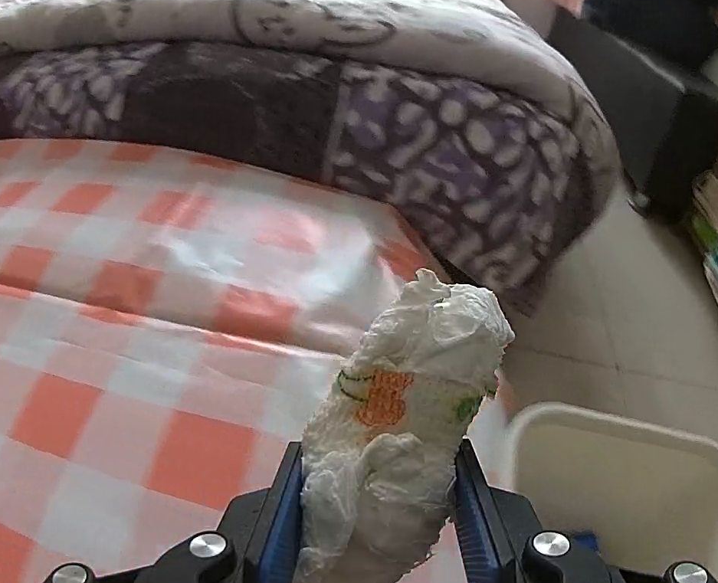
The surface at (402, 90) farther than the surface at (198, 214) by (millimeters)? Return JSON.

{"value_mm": 68}

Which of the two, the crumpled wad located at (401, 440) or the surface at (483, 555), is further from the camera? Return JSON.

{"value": "crumpled wad located at (401, 440)"}

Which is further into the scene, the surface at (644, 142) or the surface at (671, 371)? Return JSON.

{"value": "surface at (644, 142)"}

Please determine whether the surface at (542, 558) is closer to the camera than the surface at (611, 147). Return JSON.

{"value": true}

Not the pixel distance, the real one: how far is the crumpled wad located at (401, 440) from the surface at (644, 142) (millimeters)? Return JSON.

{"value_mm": 1280}

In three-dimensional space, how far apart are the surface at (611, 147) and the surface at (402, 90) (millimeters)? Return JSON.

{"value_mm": 316}

